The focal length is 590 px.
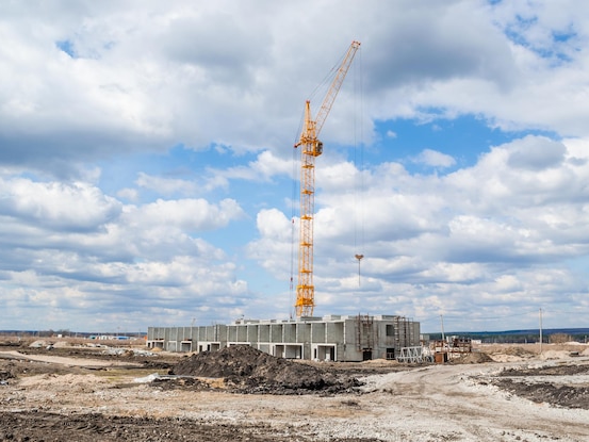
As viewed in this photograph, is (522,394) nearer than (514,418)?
No

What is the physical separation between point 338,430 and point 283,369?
1991 centimetres

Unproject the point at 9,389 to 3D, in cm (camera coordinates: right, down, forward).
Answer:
(-1620, 958, 3418)

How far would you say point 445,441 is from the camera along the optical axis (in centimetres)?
1850

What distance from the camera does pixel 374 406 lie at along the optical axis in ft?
91.2

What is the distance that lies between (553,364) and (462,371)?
11.9 m

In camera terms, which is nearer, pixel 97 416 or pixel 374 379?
pixel 97 416

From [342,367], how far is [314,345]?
60.3ft

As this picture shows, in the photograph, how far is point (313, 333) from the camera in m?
78.2

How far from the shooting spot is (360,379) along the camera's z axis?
4372 centimetres

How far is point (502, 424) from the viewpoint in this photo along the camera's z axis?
864 inches

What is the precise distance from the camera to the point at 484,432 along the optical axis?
65.6 ft

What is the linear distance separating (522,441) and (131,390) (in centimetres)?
2234

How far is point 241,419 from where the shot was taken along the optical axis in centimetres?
2315

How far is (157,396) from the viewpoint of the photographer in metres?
30.8

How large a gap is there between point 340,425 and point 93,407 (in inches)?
440

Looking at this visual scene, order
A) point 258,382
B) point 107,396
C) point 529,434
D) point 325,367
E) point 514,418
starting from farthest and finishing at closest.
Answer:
1. point 325,367
2. point 258,382
3. point 107,396
4. point 514,418
5. point 529,434

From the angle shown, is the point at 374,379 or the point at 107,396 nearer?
the point at 107,396

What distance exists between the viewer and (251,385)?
37076 mm

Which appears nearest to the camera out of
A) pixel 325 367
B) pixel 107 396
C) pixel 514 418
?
pixel 514 418

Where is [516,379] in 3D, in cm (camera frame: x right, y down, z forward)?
(1467, 1053, 3897)

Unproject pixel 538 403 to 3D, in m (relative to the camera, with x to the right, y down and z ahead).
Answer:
(11.65, 8.72, 28.07)

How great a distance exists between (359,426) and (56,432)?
33.1ft
